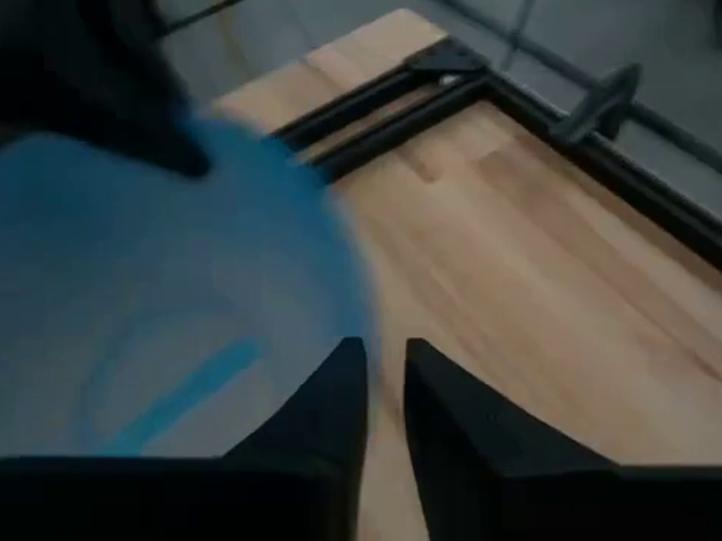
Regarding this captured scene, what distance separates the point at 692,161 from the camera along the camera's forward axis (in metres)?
1.52

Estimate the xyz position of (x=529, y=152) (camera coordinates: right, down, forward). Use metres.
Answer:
(0.150, -0.105, 0.447)

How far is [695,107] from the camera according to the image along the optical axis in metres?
1.64

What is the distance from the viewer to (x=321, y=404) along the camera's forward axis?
0.07 m

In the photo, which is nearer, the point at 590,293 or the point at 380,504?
the point at 380,504

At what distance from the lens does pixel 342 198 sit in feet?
1.44

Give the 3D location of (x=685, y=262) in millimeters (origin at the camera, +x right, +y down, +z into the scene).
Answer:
(238, -6, 372)

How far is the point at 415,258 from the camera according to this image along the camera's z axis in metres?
0.40

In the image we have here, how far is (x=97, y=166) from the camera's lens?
0.16 m

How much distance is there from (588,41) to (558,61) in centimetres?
16.8

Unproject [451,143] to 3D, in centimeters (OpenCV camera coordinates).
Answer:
(8.4, -11.8, 46.3)

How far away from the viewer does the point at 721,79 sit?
66.44 inches

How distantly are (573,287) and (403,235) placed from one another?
135 mm

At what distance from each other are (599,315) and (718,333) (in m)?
0.07

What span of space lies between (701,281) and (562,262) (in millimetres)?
94

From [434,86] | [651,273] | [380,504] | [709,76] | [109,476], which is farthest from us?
[709,76]

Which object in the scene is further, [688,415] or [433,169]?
[433,169]

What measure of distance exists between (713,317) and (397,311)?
0.709 ft

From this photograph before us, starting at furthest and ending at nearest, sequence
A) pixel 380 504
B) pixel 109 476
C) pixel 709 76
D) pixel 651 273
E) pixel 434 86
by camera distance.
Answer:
1. pixel 709 76
2. pixel 434 86
3. pixel 651 273
4. pixel 380 504
5. pixel 109 476

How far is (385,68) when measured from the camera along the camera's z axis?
0.53 meters

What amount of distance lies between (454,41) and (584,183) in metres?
0.22

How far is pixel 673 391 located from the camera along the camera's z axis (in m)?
0.32

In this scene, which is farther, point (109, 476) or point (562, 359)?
point (562, 359)
